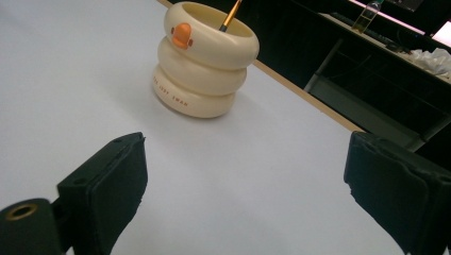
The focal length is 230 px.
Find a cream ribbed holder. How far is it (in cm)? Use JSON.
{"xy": [205, 55], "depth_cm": 21.4}
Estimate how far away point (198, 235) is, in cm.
16.7
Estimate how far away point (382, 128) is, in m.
1.578
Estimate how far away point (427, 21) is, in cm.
124.5
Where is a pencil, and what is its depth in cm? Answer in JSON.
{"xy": [229, 18], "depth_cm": 26.6}
